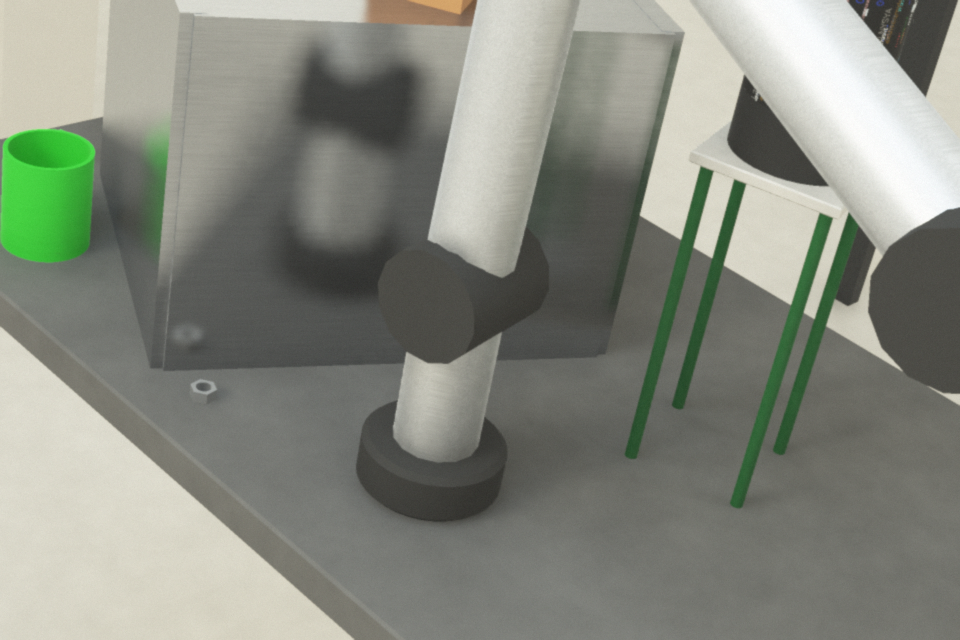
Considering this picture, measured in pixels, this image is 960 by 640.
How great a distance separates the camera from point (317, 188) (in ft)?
3.75

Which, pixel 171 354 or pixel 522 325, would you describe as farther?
pixel 522 325

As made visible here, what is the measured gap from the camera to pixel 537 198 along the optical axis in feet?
3.94

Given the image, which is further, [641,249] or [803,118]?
[641,249]

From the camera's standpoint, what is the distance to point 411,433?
108.7 centimetres

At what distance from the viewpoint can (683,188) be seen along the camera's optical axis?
3.43 m

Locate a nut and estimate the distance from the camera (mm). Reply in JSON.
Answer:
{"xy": [203, 391], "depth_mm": 1159}

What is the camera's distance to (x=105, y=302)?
4.092 feet

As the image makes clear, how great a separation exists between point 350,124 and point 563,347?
0.26 metres

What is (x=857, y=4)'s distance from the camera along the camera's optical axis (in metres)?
0.99

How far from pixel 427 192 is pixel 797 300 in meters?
0.26

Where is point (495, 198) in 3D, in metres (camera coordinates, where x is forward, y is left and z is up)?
(0.991, -0.009, 0.070)

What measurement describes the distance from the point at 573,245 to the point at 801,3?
18.75 inches

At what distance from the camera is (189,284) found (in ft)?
3.79

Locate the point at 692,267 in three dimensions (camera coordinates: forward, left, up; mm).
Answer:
(1445, -179, 44)

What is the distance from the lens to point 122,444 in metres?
2.42

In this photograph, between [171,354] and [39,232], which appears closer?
[171,354]

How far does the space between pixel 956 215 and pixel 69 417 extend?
1923mm
